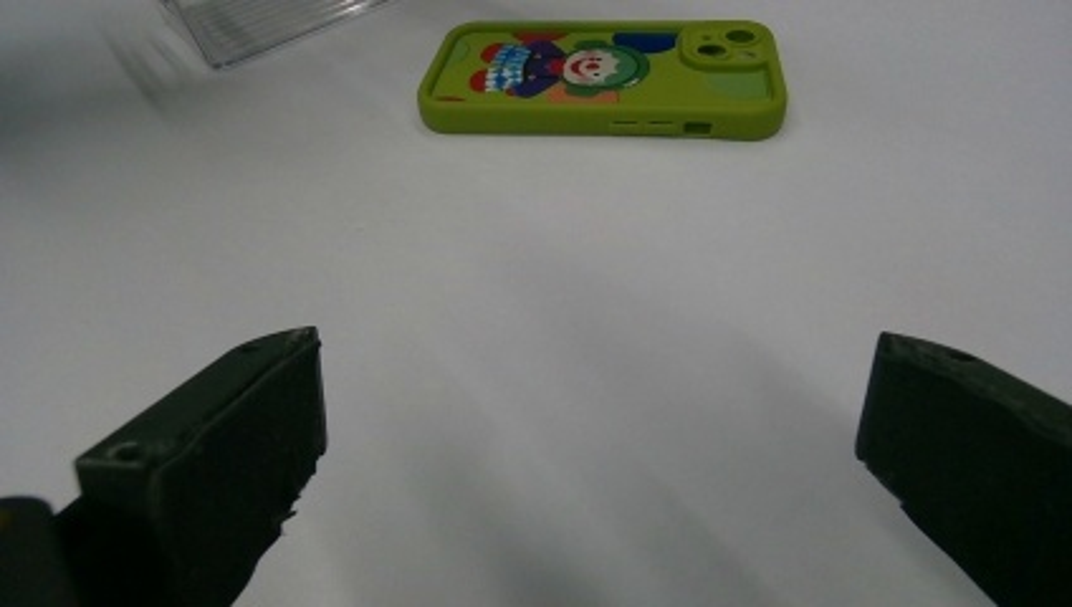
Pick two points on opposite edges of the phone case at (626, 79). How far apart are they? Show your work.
Physical size ≈ 14.9 cm
Endpoints: (426, 79), (782, 79)
Apparent size = 782 - 426 = 356 px
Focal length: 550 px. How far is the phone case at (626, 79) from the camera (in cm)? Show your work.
Depth = focal length * physical size / apparent size = 550 * 14.9 / 356 = 23.0 cm
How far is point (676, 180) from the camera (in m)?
0.206
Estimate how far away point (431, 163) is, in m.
0.226
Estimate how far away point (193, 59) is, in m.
0.304
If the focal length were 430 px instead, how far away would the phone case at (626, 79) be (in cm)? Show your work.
Depth = focal length * physical size / apparent size = 430 * 14.9 / 356 = 18.0 cm
